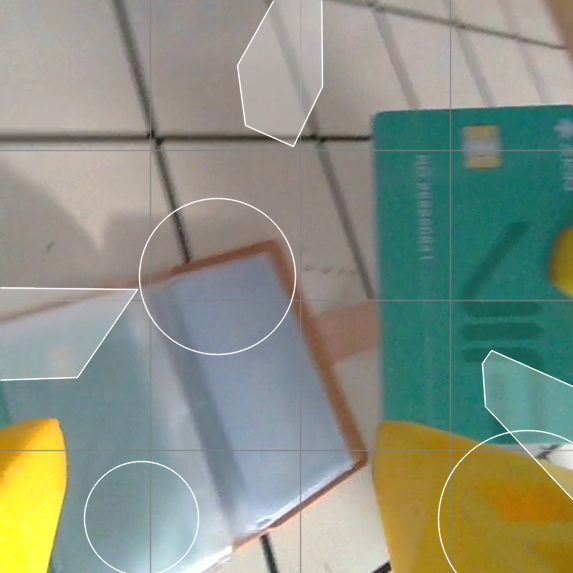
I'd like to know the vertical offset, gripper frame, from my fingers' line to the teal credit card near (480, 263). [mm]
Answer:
10 mm up
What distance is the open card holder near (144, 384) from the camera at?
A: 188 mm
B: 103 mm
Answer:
A
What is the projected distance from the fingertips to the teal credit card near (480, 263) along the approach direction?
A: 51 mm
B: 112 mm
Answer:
A
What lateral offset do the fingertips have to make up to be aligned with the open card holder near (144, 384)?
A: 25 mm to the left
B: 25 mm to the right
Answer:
A
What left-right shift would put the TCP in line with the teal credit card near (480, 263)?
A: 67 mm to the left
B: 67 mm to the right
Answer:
B
